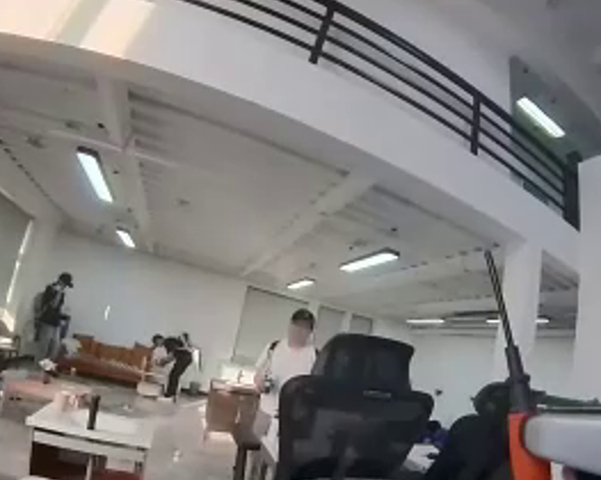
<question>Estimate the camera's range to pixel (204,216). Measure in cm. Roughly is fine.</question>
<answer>The depth is 475 cm.</answer>
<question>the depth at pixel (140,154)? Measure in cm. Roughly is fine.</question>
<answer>It's roughly 296 cm from the lens.</answer>
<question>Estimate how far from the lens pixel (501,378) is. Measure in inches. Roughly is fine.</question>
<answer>Maybe 95 in.</answer>
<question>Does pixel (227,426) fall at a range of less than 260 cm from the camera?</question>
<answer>nope</answer>
